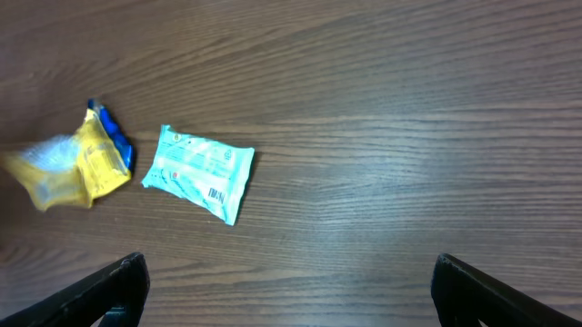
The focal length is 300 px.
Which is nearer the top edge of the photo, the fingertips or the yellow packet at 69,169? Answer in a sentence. The yellow packet at 69,169 is nearer the top of the photo than the fingertips.
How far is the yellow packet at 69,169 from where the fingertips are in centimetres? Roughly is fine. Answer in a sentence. The yellow packet at 69,169 is 43 cm away.
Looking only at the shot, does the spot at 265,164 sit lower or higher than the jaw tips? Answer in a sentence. In the shot, the spot at 265,164 appears higher than the jaw tips.
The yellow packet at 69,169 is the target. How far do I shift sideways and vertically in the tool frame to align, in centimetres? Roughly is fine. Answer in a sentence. Go 30 cm left and 11 cm down.
